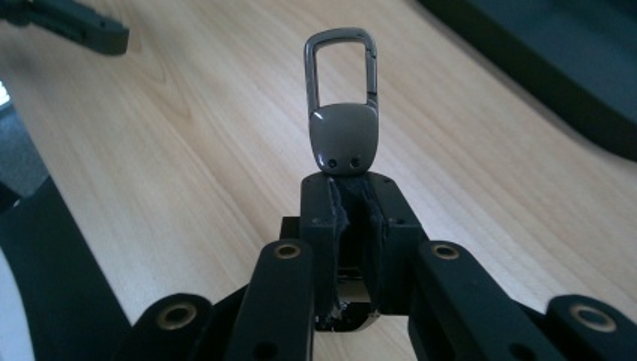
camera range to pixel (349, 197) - 8.7 centimetres.
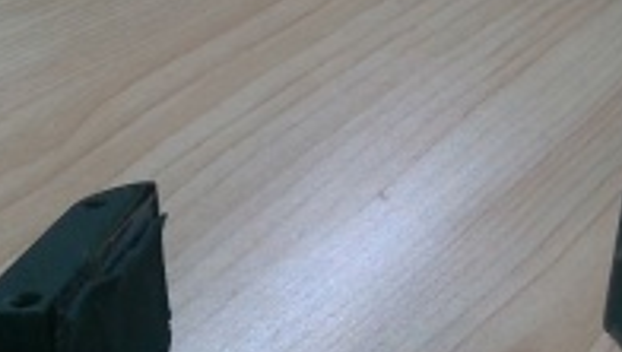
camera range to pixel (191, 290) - 16.3 centimetres.
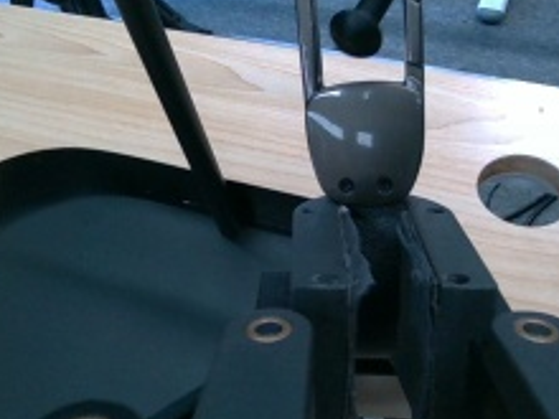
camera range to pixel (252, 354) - 6.6 centimetres.
